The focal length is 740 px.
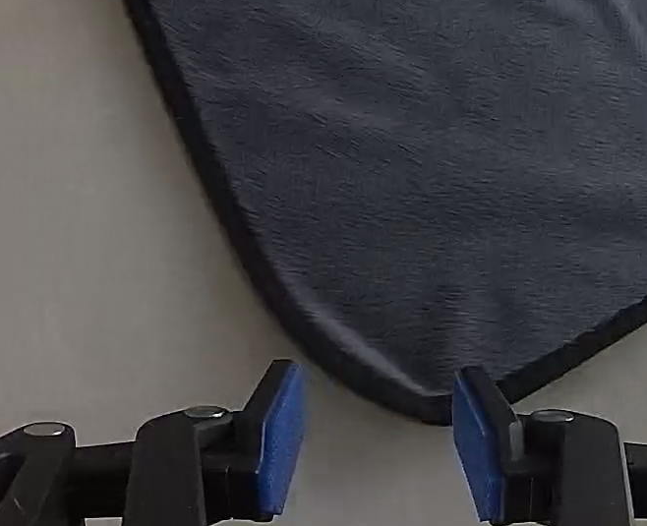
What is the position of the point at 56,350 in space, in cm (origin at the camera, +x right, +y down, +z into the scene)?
(-7.9, 2.6, 20.9)

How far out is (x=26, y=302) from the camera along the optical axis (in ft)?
0.70

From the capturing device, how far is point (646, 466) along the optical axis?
93 mm

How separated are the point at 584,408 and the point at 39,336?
0.17 m

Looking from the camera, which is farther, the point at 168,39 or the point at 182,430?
the point at 168,39

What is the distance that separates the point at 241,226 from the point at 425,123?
7.5 cm

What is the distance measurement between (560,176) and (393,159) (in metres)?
0.06

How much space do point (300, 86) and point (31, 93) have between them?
9.3 cm

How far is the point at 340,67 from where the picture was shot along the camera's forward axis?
0.836 feet

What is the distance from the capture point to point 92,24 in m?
0.25

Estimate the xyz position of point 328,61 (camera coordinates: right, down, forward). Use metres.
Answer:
(0.001, -0.071, 0.255)

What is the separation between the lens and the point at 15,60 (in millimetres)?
241

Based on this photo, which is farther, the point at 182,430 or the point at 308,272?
the point at 308,272

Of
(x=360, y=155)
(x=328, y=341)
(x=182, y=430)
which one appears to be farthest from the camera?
(x=360, y=155)

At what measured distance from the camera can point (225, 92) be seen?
242 mm

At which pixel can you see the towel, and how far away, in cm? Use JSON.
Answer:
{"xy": [473, 58], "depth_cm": 26.9}

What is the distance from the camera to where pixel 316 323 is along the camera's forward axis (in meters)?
0.22

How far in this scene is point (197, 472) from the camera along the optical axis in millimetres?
88
